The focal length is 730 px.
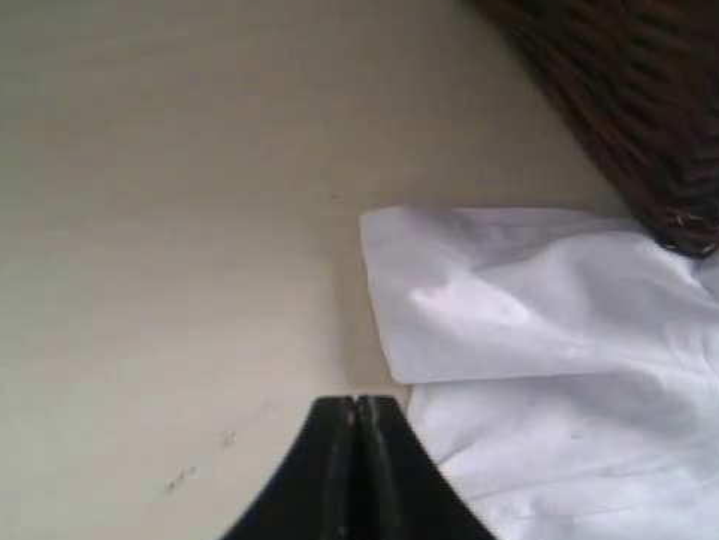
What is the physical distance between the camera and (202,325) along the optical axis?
0.345m

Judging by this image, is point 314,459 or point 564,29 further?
point 564,29

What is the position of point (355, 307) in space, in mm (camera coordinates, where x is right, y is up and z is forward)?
(-2, -17, 340)

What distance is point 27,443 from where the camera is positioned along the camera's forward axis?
0.329 m

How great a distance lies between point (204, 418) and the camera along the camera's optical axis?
1.063ft

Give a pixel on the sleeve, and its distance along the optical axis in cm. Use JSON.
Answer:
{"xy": [519, 295], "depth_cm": 33.2}

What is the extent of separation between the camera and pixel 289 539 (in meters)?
0.076

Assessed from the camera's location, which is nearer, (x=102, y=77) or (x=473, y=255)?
(x=473, y=255)

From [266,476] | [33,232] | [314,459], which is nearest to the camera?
[314,459]

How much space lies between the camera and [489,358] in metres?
0.320

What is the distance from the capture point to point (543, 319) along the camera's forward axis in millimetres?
325

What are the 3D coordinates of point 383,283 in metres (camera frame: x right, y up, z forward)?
(0.011, -0.006, 0.343)

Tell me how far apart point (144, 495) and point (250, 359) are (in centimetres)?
7.1

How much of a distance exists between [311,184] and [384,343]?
0.096 metres

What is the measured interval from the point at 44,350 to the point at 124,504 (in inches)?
3.45

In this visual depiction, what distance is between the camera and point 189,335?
1.126 ft

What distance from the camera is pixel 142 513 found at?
308 mm

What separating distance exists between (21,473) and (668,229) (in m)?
0.298
